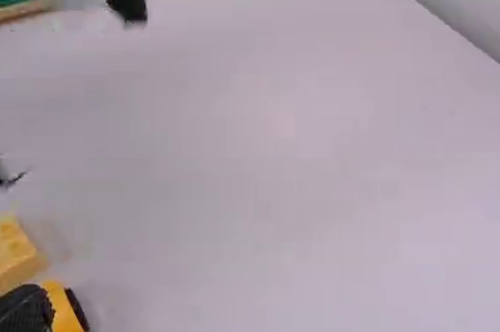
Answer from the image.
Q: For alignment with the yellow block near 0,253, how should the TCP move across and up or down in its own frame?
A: Aligning the claw with the yellow block near 0,253 in the gripper's frame takes 175 millimeters to the left and 128 millimeters down.
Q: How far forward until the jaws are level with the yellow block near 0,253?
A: Roughly 166 millimeters ahead of the tips.
